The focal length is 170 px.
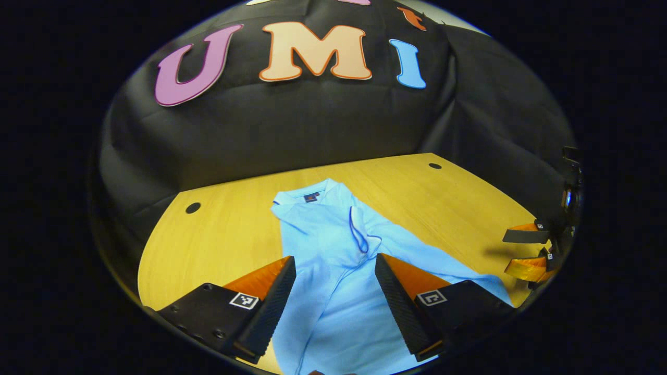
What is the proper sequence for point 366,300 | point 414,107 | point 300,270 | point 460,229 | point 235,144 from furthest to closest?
point 414,107 → point 235,144 → point 460,229 → point 300,270 → point 366,300

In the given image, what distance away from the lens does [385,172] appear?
1.599 feet

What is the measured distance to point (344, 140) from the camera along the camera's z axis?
0.511 meters

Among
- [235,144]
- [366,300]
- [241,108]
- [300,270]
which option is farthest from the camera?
[235,144]

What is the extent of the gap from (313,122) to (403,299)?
0.491 metres

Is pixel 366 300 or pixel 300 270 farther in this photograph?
pixel 300 270

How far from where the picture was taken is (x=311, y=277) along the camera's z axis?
193 mm

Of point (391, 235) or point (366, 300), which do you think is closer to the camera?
point (366, 300)

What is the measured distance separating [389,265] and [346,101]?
1.611 ft

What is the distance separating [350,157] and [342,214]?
0.313 m

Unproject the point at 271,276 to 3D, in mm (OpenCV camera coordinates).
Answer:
(-45, 71, 102)

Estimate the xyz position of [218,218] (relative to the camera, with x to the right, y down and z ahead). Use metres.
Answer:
(-0.265, 0.071, 0.313)

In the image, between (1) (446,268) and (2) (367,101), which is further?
(2) (367,101)

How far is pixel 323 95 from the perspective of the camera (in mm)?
406

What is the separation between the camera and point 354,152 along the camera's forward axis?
1.790 ft

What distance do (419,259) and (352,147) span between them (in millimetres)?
435

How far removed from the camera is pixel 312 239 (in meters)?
0.254

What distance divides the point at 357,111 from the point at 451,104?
0.525 metres

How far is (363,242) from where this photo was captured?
0.235 metres

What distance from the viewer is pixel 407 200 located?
360mm

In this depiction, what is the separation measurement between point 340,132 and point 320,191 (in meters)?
0.236

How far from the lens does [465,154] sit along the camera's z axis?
2.063ft

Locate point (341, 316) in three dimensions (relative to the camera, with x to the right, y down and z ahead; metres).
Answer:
(0.010, 0.172, 0.146)
